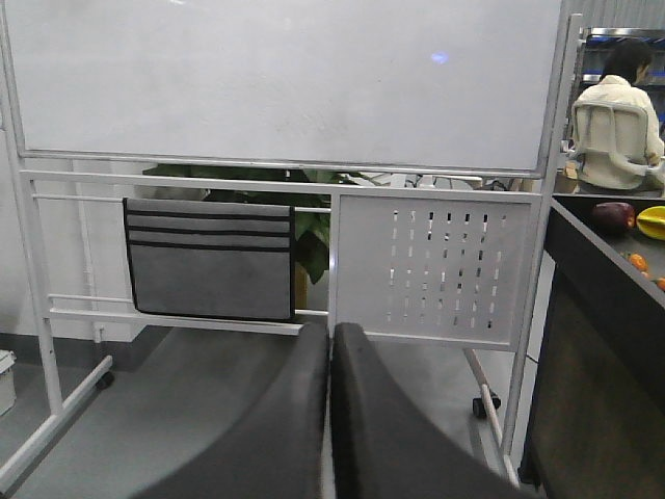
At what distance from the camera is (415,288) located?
1214 mm

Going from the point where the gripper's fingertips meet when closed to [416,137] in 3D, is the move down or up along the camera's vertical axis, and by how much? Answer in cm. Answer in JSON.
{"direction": "up", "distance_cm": 23.7}

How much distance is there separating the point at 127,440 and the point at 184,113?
956 mm

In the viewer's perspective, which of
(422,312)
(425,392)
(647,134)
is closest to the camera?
(422,312)

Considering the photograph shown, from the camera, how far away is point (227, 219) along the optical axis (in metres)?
1.19

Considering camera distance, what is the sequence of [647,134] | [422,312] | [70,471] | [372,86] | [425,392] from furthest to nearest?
[647,134]
[425,392]
[70,471]
[422,312]
[372,86]

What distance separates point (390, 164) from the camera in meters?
1.13

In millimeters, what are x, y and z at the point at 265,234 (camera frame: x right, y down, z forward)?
(-150, 1, 1188)

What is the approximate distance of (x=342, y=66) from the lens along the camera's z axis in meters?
1.08

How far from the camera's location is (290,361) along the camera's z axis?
98 millimetres

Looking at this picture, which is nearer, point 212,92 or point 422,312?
point 212,92

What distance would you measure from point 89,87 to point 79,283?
0.78 meters

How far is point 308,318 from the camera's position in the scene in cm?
136.7

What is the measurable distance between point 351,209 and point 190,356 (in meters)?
1.06

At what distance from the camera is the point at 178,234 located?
1210 mm

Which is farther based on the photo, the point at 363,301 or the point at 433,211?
the point at 363,301

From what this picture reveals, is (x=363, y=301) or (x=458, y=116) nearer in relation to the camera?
(x=458, y=116)

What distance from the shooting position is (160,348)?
6.406 ft

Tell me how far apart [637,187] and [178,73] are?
235.1cm

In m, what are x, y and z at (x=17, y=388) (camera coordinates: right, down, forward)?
(-1.023, 0.505, 1.701)

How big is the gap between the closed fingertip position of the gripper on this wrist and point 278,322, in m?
1.19

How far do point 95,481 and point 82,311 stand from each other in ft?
1.45

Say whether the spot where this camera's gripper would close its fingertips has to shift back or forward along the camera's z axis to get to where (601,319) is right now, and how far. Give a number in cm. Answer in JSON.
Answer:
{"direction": "forward", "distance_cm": 81.3}

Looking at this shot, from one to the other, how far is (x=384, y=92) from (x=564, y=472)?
2.917ft

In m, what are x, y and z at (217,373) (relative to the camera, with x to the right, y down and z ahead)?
(-0.392, 0.488, 1.805)

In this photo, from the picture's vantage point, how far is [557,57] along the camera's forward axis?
1024 mm

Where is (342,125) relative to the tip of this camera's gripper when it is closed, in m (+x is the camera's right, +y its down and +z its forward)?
(0.026, -0.265, 0.994)
